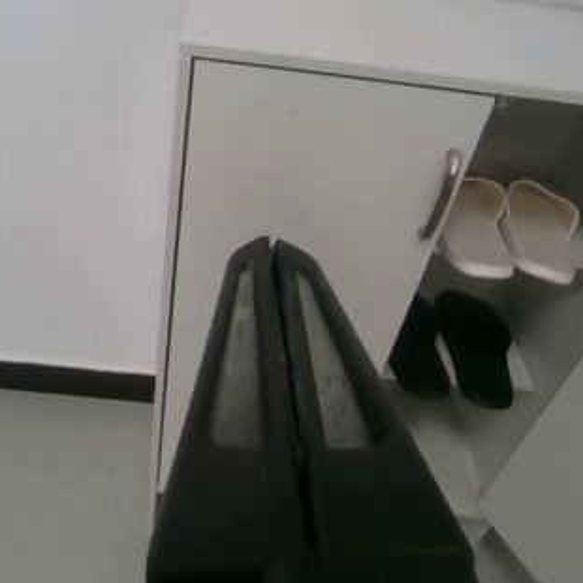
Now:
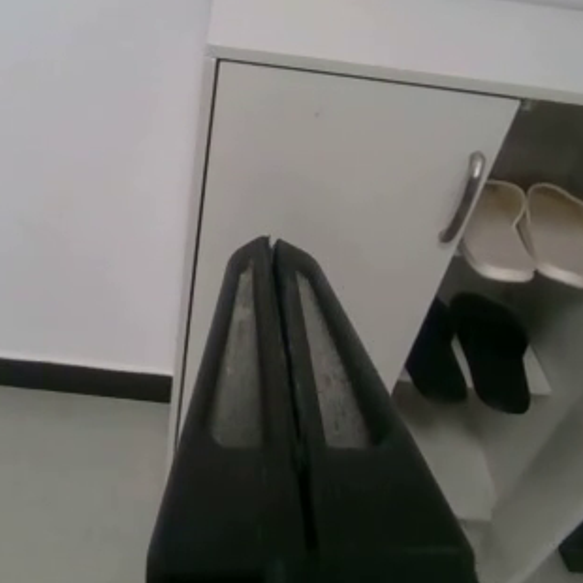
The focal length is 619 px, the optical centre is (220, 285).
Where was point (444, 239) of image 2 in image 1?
[423, 236]
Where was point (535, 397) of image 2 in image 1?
[518, 393]
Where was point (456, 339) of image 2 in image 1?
[439, 336]
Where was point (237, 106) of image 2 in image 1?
[215, 104]
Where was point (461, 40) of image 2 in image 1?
[438, 38]
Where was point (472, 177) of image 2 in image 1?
[450, 174]
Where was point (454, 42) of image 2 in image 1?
[431, 40]
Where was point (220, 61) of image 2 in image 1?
[196, 59]
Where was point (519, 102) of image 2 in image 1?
[495, 99]
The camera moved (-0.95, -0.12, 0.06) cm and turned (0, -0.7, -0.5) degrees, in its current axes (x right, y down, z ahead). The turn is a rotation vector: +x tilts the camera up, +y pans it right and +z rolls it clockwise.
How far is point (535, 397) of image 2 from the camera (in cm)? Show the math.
In image 1: (518, 393)
Lens distortion: small
Corrected for the turn = (518, 393) rotated by (0, 0.7, 0.5) degrees = (526, 396)
Disparity in x = 526 - 535 = -9 px, too small to triangulate
Estimated depth: about 77.2 cm
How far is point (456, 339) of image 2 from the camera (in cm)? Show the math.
In image 1: (439, 336)
Lens distortion: small
Corrected for the turn = (439, 336) rotated by (0, 0.7, 0.5) degrees = (447, 338)
Disparity in x = 447 - 456 = -9 px, too small to triangulate
Estimated depth: about 80.3 cm
